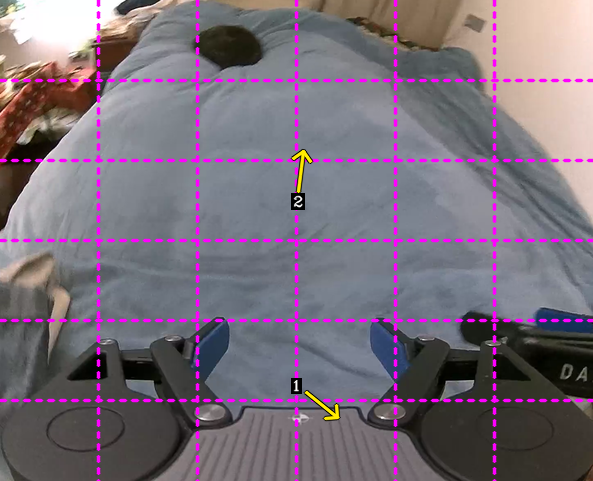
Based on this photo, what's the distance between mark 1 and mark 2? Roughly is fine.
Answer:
~58 cm
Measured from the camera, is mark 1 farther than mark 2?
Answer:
No
